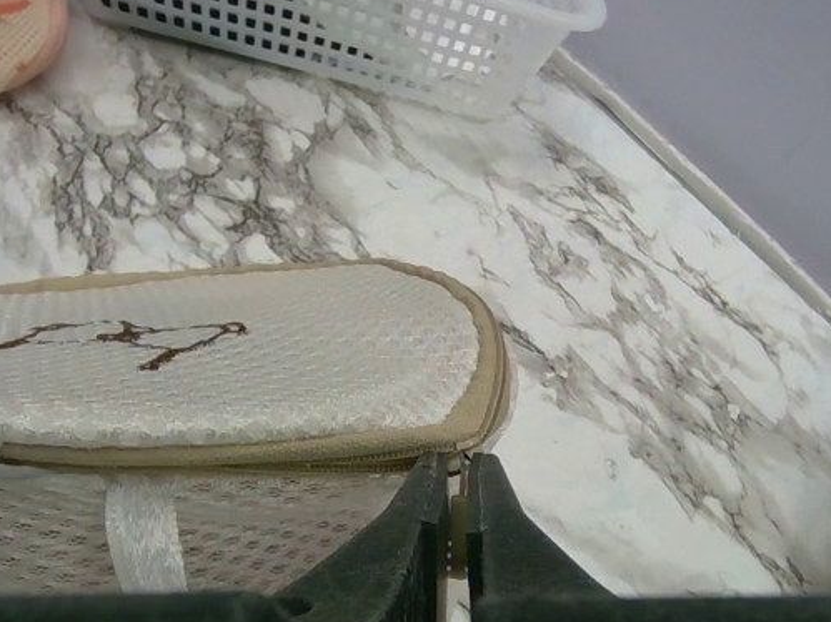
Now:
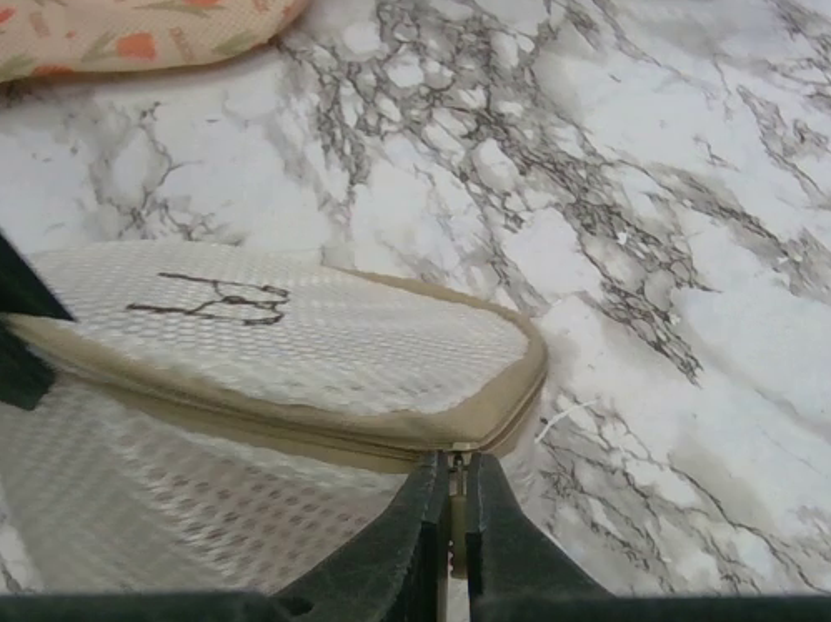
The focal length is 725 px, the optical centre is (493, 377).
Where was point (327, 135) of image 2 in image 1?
[63, 211]
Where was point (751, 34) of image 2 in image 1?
[520, 158]
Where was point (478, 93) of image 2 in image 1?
[247, 185]
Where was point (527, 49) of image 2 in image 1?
[302, 145]
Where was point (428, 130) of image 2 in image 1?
[188, 218]
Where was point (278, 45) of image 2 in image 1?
[9, 104]
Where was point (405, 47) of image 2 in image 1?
[166, 127]
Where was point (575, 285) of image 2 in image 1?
hidden
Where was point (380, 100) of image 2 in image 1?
[133, 180]
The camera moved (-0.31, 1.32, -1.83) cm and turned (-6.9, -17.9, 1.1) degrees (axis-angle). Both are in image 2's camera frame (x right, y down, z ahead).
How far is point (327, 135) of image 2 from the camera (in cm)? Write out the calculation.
In image 1: (63, 211)
Lens distortion: small
Without the rotation = (63, 211) rotated by (6.9, 17.9, -1.1) degrees = (317, 148)
Shift in y = 148 - 135 = 13 px
Pixels from centre = 148 - 377 = -229 px
Depth = (focal length · move down - pixels from centre · move ahead) / shift = (725 · 1.32 - (-229) · (-1.83)) / 13 = (957 - 419.07) / 13 = 537.93 / 13 = 41.4 cm
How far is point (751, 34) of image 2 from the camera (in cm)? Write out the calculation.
In image 1: (520, 158)
Lens distortion: small
Without the rotation = (520, 158) rotated by (6.9, 17.9, -1.1) degrees = (759, 37)
Shift in x = 759 - 751 = 8 px, too small to triangulate
Estimated depth ≈ 47.6 cm
